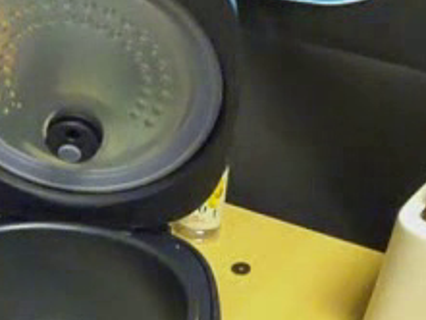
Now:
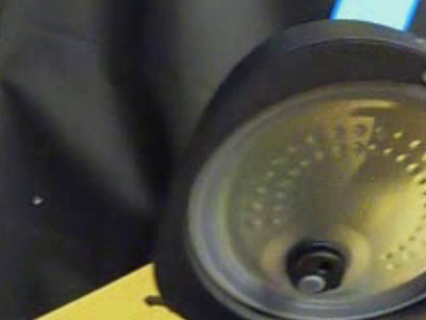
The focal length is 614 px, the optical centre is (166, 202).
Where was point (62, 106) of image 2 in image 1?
hidden
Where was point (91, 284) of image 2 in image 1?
hidden
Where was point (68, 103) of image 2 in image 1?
hidden
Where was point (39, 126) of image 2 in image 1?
out of view
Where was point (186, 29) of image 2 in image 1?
out of view
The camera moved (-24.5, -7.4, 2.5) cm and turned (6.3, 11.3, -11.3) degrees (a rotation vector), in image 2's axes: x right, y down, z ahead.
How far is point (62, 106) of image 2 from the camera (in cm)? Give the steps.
Match in image 1: hidden, so can't triangulate
Depth ≈ 93.3 cm
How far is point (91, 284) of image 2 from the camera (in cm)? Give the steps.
Match in image 1: hidden, so can't triangulate
Depth ≈ 98.9 cm
